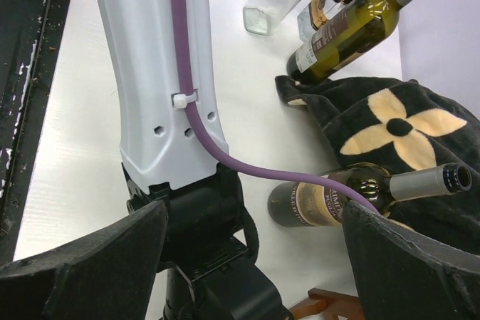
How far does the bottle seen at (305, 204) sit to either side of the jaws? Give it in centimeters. right: 6.7
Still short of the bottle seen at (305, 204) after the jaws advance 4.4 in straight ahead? Yes.
